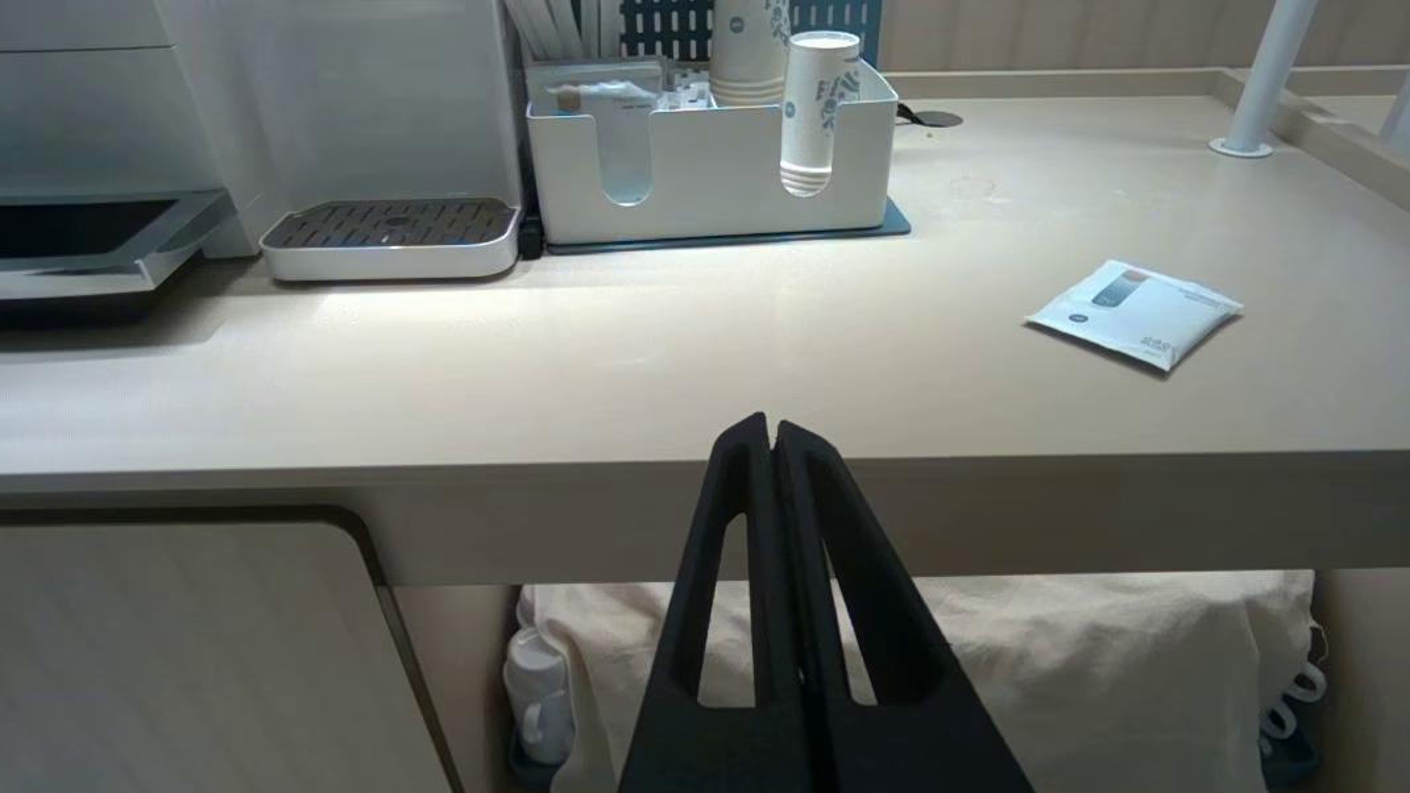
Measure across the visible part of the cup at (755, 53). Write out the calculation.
Physical size ≈ 6.3 cm
Edges: (710, 53), (787, 53)
Size in pixels = 787 - 710 = 77 px
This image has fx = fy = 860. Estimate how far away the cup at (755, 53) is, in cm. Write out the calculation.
Depth = focal length * physical size / size in pixels = 860 * 6.3 / 77 = 70.4 cm
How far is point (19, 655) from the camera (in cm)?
58.0
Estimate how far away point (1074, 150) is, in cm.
85.3
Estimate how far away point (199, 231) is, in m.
0.62
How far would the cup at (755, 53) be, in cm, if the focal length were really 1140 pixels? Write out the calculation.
Depth = focal length * physical size / size in pixels = 1140 * 6.3 / 77 = 93.3 cm
